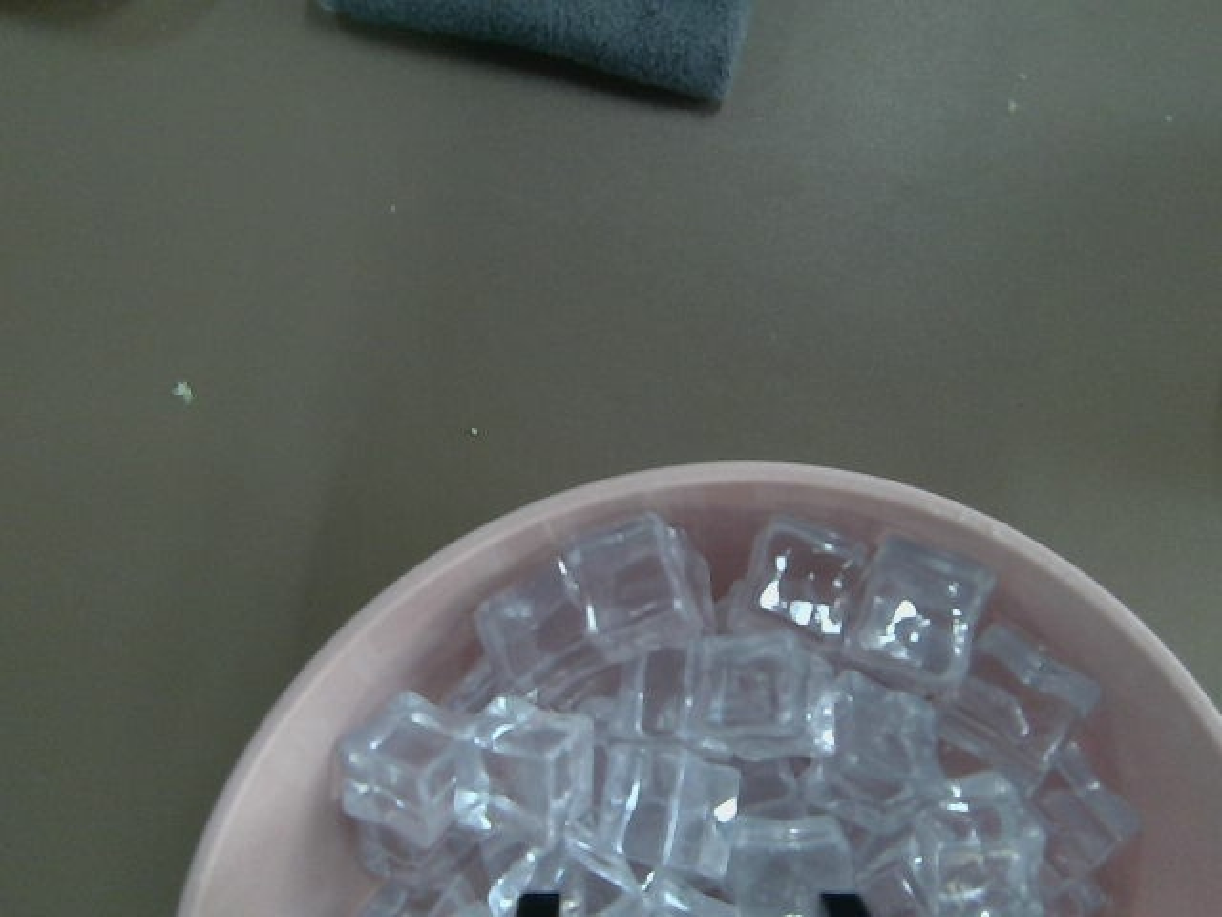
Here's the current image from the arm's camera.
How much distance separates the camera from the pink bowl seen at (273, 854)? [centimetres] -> 17.1 cm
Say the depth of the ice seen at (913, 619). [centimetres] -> 17.3 cm
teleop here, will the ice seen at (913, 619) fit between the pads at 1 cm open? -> no
